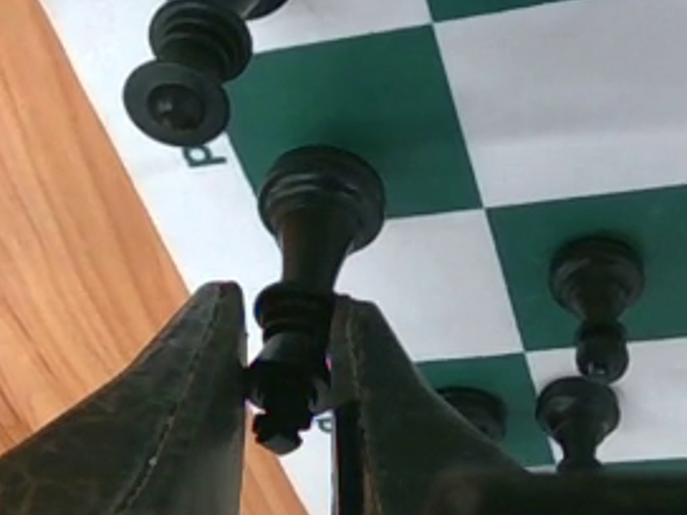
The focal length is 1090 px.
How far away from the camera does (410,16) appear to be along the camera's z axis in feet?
0.505

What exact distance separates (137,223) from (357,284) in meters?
0.041

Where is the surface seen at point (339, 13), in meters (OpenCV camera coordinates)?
(-0.001, -0.035, 0.155)

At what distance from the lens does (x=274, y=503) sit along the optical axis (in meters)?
0.256

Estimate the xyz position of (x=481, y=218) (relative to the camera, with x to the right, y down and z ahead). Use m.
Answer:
(0.023, -0.007, 0.181)

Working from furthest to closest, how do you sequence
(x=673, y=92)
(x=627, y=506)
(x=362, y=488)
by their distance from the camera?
(x=673, y=92) → (x=362, y=488) → (x=627, y=506)

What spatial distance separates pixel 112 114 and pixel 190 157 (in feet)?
0.048

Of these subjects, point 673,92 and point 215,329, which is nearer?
point 215,329

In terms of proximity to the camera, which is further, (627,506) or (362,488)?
(362,488)

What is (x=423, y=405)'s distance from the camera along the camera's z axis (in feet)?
0.327

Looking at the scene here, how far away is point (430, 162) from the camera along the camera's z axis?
0.174 m

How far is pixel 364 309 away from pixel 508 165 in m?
0.051

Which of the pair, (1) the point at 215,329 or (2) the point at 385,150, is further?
(2) the point at 385,150

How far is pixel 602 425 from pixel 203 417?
0.125m

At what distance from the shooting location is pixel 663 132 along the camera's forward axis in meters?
0.164

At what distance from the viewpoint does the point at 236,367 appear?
125 mm

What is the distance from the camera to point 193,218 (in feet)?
0.621

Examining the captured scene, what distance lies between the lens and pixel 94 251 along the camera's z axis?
0.201m

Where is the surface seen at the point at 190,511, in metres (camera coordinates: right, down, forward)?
(-0.013, 0.021, 0.093)

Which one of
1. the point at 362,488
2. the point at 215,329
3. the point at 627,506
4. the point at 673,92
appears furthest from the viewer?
the point at 673,92

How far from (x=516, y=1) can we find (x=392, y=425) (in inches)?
3.07

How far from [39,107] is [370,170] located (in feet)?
0.183

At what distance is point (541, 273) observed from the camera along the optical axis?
0.189 m
